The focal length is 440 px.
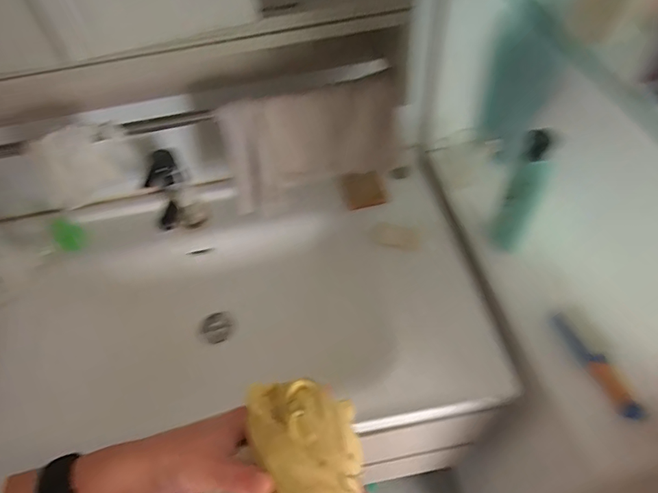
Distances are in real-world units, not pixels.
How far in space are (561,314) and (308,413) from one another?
0.447 m

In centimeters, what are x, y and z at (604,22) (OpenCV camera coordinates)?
(25.2, -20.6, 39.8)

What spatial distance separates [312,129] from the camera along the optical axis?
1.983 feet

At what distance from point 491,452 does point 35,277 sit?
87.3 cm

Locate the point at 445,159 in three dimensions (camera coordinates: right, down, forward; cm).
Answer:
(21.9, -16.4, 82.1)

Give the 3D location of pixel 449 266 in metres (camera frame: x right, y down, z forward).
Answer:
(0.202, 0.034, 0.731)

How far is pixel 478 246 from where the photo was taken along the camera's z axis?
72.6cm

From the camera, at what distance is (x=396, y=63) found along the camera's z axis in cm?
60.1

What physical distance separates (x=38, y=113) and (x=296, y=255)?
471mm

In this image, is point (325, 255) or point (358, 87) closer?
point (358, 87)

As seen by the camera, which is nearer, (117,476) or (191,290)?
(117,476)

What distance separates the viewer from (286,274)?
0.836 meters

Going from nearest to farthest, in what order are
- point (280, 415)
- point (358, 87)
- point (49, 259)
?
1. point (280, 415)
2. point (358, 87)
3. point (49, 259)

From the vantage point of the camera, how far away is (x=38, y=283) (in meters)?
0.745

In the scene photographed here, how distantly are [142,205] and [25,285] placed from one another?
23.3 cm

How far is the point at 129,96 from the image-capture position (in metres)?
0.661

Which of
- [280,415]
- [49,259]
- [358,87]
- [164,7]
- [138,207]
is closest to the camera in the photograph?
[280,415]

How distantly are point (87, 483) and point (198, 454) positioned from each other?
85 millimetres

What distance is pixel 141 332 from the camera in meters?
0.813

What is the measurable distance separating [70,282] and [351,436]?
65.1 cm

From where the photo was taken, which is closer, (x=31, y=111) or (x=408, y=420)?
(x=408, y=420)

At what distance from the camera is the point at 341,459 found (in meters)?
0.305

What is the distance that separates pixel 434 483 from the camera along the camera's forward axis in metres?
1.236
